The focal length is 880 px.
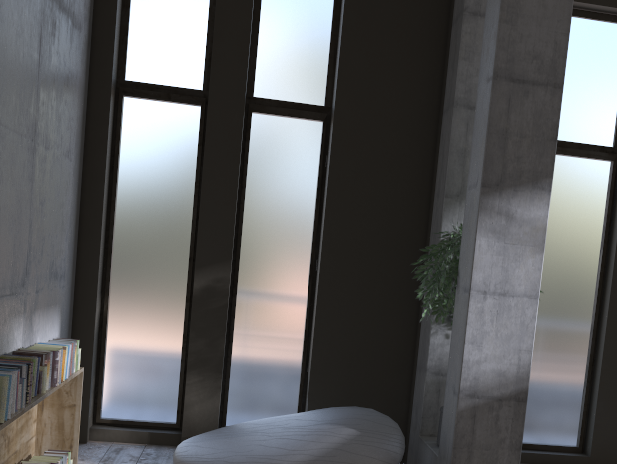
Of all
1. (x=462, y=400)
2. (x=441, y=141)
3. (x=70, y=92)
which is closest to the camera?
(x=462, y=400)

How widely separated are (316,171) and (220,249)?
1136 millimetres

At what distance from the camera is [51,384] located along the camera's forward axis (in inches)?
212

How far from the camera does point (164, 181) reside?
7.81 metres

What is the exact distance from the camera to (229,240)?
7.51 m

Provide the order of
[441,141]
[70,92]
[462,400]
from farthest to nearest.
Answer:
[441,141] > [70,92] > [462,400]

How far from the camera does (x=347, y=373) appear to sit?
7.56 m

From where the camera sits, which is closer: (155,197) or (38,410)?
(38,410)

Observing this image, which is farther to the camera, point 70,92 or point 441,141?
point 441,141

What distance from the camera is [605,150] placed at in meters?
8.26

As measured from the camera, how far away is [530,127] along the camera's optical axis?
5.99 metres

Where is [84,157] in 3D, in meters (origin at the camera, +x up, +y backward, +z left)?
(0.58, -7.44, 1.81)

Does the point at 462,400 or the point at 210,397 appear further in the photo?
the point at 210,397

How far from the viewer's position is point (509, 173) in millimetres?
5977

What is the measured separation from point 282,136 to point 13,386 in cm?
405

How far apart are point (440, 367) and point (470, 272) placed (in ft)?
4.51

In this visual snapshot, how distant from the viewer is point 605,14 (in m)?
8.28

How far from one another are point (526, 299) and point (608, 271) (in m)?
2.58

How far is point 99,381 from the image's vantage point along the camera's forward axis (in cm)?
766

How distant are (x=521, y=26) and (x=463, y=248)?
60.6 inches

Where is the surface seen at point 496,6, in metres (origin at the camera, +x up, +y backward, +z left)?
(1.52, -6.10, -1.28)

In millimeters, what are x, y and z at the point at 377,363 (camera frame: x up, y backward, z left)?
(-1145, -7574, -604)

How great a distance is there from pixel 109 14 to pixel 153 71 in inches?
22.8
